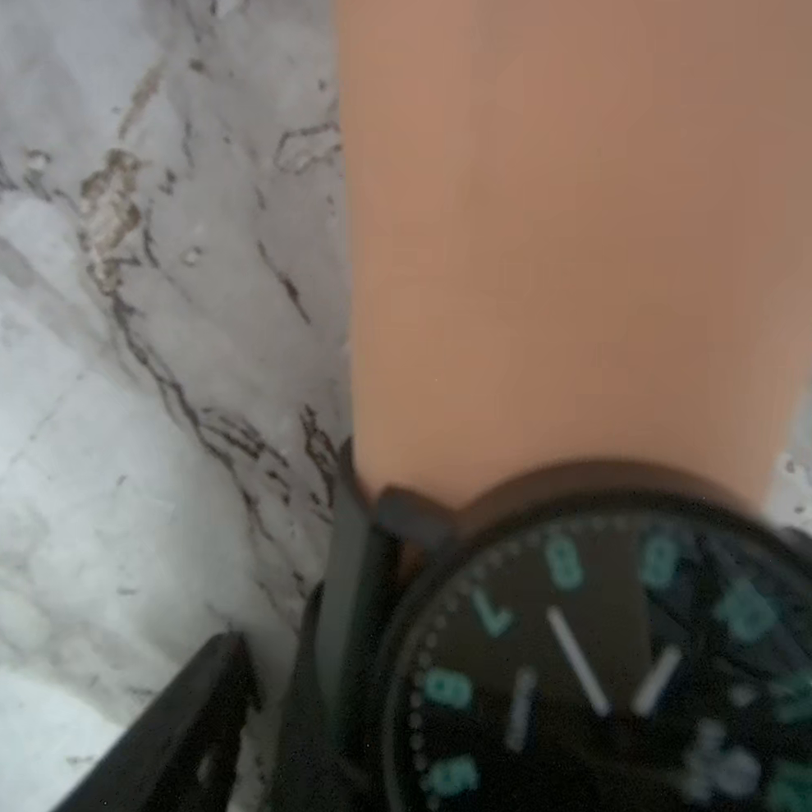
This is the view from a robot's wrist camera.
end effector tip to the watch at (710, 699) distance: 6 cm
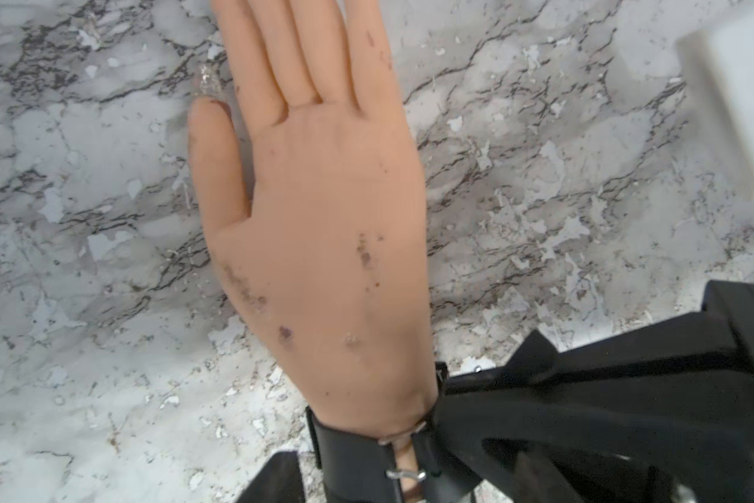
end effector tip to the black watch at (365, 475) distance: 4 cm
